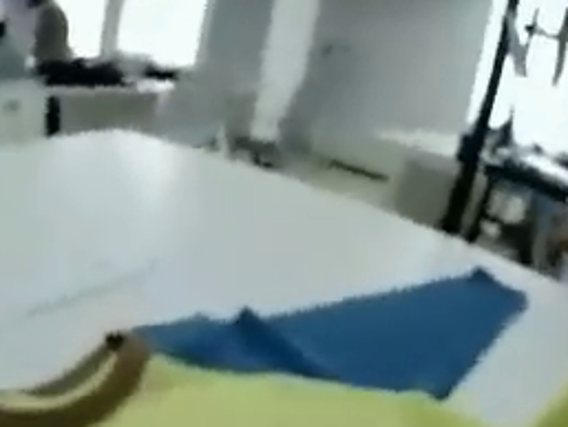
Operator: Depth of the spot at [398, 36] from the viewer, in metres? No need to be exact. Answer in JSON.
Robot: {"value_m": 4.44}
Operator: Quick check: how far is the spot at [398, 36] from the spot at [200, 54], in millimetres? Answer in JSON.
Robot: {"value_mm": 1950}
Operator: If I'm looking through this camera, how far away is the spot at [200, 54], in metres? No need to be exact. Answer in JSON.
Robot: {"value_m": 4.39}
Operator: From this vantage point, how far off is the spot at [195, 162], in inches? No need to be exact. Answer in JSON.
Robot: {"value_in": 33}
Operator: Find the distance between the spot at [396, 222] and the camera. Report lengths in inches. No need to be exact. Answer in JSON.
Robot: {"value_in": 28}
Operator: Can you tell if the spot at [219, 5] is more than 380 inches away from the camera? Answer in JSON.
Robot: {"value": false}
